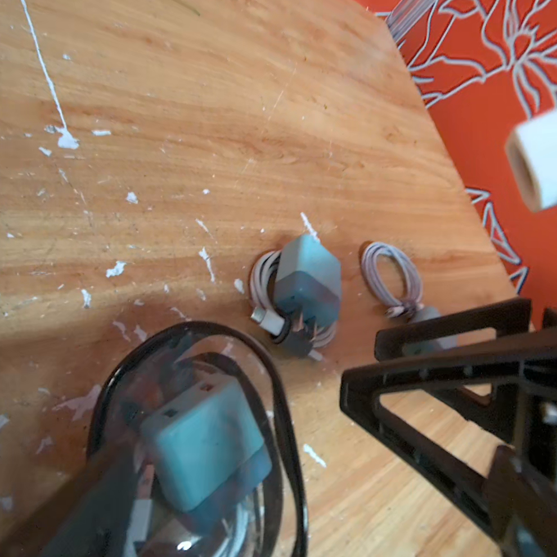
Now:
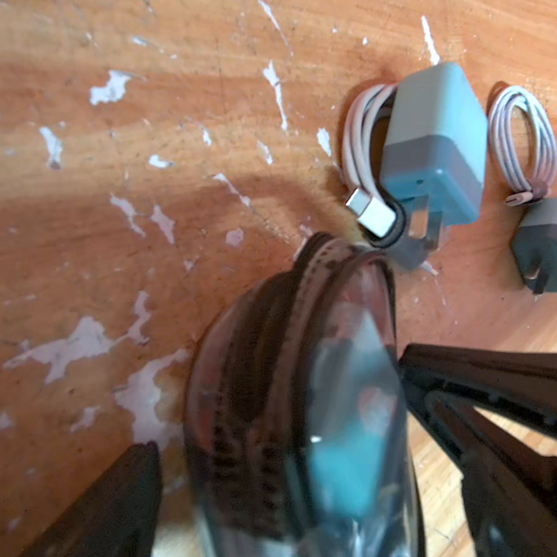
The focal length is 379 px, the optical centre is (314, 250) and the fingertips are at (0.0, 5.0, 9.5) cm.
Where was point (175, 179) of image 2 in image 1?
[148, 311]
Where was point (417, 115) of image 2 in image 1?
[288, 263]
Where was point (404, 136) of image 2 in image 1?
[283, 275]
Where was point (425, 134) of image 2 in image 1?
[292, 272]
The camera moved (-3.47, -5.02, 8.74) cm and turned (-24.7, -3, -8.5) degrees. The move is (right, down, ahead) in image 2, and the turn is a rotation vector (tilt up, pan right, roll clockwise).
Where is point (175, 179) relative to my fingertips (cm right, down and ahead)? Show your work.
Match in image 1: (148, 311)
Lens distortion: small, but non-square pixels can throw off triangulation
Estimated depth: about 10.8 cm
Right of the camera = (x - centre x) * depth / focal length = (175 - 314) * 10.8 / 379 = -4.0 cm
Down from the camera = (y - centre y) * depth / focal length = (179 - 250) * 10.8 / 379 = -2.0 cm
Offset = (right, down, depth) - fingertips = (-4.0, -2.0, 10.8) - (0.0, 5.0, 9.5) = (-4.0, -7.0, 1.3) cm
Would closing now pinch that exact spot? no
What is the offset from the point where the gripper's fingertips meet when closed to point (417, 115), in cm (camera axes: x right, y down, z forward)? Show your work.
Match in image 1: (288, 263)
Lens distortion: small
With the camera's turn undone = (288, 263) rotated by (24.7, 3, 8.5) degrees = (318, 89)
Parallax in x = 318 - 417 = -99 px
Pixels from centre = 318 - 314 = 4 px
Depth = (focal length * move right - pixels from centre * move ahead) / parallax = (379 * (-3.47) - 4 * 8.74) / (-99) = (-1315.13 - 34.96) / (-99) = -1350.09 / (-99) = 13.6 cm
Right of the camera: about 3.7 cm
Down from the camera: about -4.6 cm
Offset = (right, down, depth) - fingertips = (3.7, -4.6, 13.6) - (0.0, 5.0, 9.5) = (3.7, -9.6, 4.1) cm
Would closing now pinch that exact spot? no
